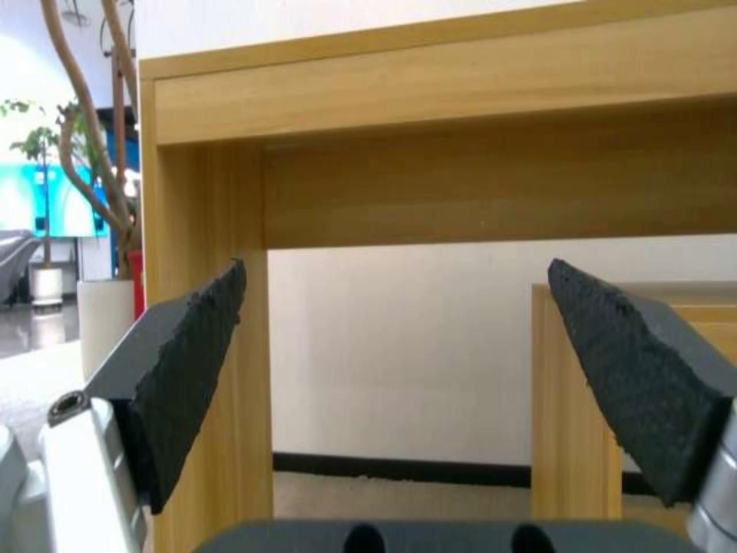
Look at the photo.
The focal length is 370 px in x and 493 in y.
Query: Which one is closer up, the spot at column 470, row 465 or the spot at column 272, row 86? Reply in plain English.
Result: That would be the spot at column 272, row 86.
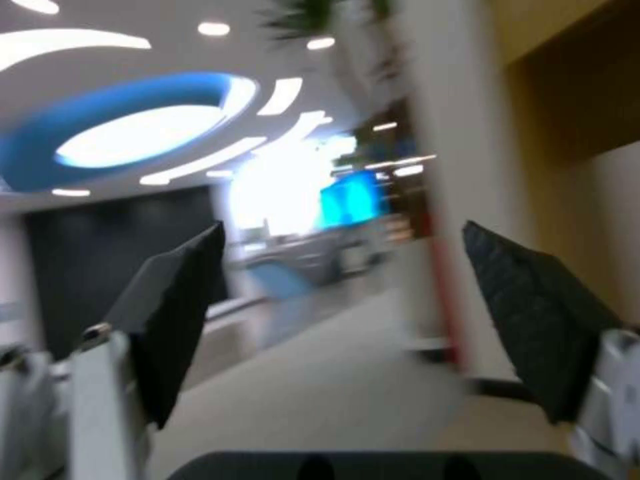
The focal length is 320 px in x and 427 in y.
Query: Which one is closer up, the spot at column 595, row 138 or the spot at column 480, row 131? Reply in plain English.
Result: That would be the spot at column 595, row 138.
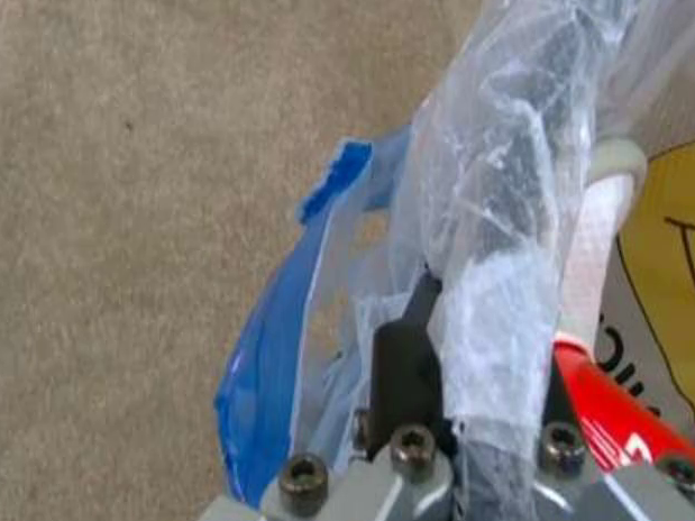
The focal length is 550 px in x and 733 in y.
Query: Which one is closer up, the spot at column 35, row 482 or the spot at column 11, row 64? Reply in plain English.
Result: That would be the spot at column 35, row 482.
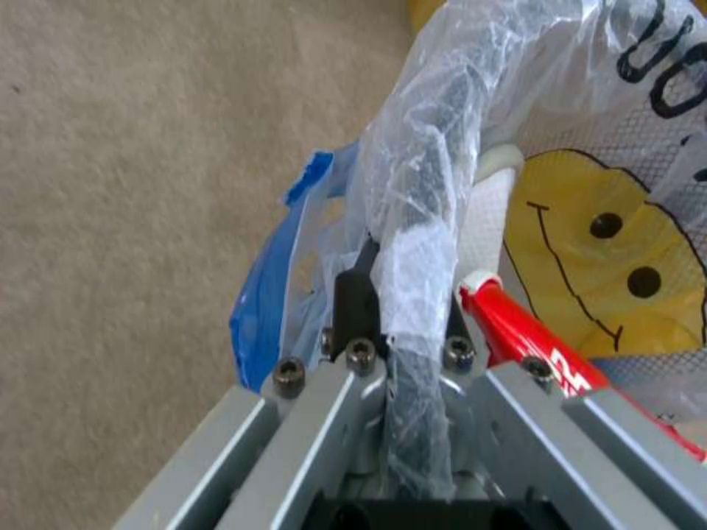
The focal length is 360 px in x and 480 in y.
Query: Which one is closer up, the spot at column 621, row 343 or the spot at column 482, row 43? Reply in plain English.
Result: That would be the spot at column 482, row 43.
